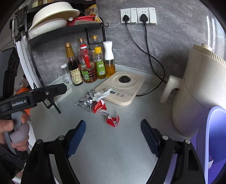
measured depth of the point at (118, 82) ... 398mm
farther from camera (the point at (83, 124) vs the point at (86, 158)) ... the point at (86, 158)
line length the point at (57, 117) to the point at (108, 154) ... 251mm
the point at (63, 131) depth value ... 252mm
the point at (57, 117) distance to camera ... 299mm
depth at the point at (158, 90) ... 359mm
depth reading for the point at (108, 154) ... 196mm
